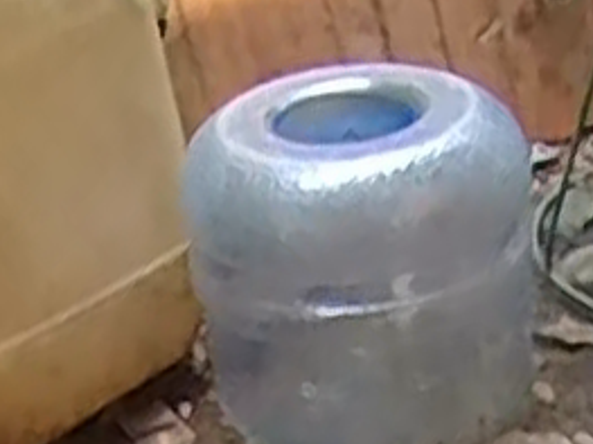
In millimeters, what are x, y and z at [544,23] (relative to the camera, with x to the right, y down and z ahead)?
(255, -204, 1472)

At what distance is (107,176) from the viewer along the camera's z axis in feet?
3.491

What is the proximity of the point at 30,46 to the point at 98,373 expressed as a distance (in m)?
0.247

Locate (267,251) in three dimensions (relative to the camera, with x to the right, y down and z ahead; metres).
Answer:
(-0.020, 0.020, 1.017)

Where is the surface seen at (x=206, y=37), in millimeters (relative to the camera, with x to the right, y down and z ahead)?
(-78, -160, 1251)

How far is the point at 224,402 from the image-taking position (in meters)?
1.150

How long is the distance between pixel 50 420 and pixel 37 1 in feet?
0.992

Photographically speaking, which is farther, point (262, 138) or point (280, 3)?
point (280, 3)

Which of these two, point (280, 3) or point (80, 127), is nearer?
point (80, 127)

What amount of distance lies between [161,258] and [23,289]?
12.8 cm

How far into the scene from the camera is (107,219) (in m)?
1.069

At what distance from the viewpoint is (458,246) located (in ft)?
3.522

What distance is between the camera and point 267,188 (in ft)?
3.240

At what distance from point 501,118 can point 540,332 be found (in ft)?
0.822

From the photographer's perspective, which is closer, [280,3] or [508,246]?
[508,246]

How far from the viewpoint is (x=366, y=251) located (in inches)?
40.44

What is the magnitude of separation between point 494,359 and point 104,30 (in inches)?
15.48

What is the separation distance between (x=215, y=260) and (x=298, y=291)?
7.2cm

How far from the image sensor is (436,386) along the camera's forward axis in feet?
3.581

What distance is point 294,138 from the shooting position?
1033 millimetres

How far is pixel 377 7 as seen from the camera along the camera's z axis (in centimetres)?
137.7
